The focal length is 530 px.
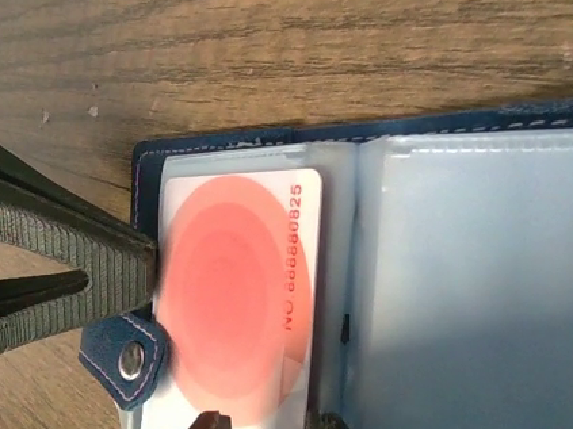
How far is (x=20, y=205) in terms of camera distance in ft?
0.375

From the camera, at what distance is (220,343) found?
4.42 inches

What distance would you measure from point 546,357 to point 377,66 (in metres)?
0.061

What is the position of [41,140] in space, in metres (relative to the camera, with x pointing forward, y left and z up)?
(0.193, 0.091, 0.028)

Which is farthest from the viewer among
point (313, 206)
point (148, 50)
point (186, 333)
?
point (148, 50)

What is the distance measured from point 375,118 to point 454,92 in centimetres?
1.6

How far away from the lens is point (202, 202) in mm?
119

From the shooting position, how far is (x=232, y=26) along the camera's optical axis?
0.429 ft

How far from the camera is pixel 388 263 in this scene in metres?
0.091

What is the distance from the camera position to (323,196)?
3.84 inches

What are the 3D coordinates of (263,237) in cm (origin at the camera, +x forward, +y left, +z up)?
(10.5, 0.5, -0.5)

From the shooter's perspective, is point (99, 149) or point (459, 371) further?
point (99, 149)

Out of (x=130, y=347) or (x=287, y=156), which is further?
(x=130, y=347)

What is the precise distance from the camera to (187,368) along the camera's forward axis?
0.391ft

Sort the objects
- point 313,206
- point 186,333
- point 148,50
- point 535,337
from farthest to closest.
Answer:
point 148,50, point 186,333, point 313,206, point 535,337

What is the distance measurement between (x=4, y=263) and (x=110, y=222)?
11.5 centimetres

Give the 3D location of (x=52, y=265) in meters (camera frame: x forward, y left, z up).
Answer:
(0.188, 0.086, -0.019)

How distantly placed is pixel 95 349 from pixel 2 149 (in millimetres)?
58

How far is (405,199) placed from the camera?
0.295 ft

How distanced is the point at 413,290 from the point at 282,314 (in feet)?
0.086

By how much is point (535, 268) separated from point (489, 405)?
2.2 cm

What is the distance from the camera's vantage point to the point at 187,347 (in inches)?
4.72

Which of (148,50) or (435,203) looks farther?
(148,50)
